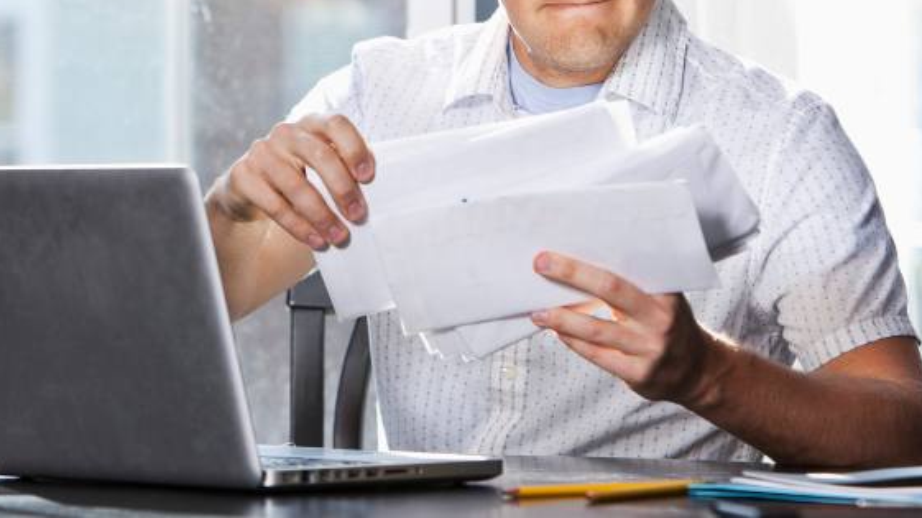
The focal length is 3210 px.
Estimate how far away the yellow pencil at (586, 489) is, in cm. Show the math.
Edges: (504, 495), (689, 488)
Actual size across the line of sight ≈ 11.0 cm
Apparent size = √((689 - 504)² + (495 - 488)²) = 185 px
Distance from the camera = focal length × actual size / apparent size = 3210 × 11.0 / 185 = 190.9 cm
